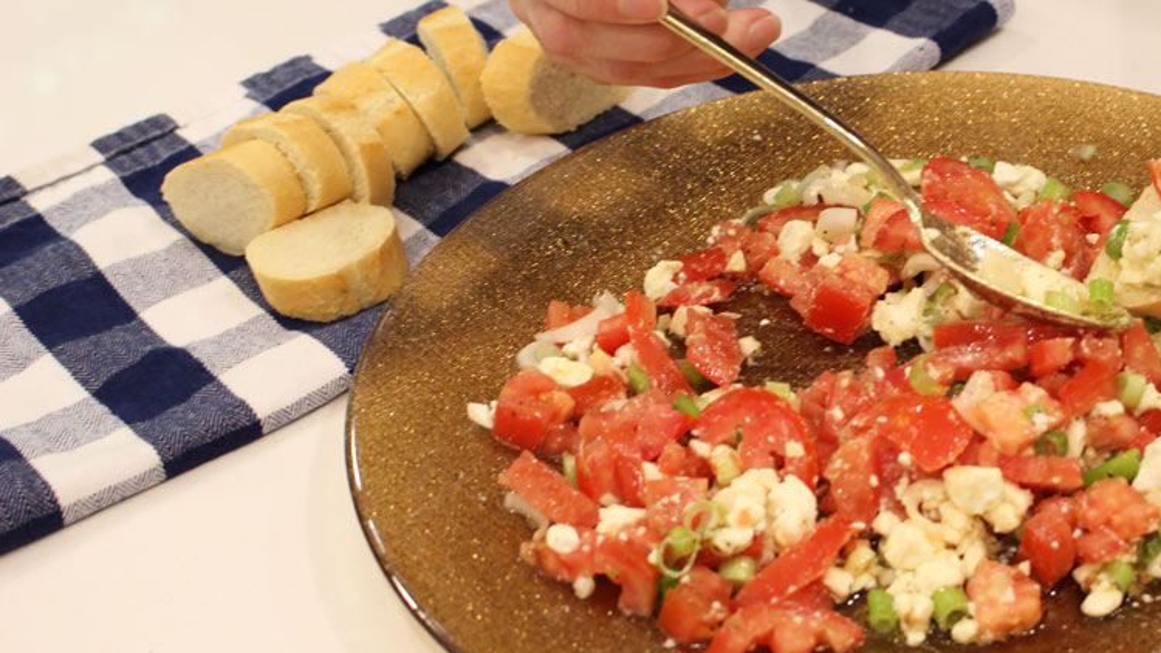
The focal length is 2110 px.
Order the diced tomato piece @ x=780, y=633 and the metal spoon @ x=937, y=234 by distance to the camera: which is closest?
The diced tomato piece
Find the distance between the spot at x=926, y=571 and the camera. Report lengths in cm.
~53.6 cm
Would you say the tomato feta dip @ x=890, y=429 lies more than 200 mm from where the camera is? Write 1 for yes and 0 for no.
1
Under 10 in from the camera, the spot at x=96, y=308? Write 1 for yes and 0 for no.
0
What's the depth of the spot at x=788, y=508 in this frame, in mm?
~549 mm
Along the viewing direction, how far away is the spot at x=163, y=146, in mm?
~726 mm
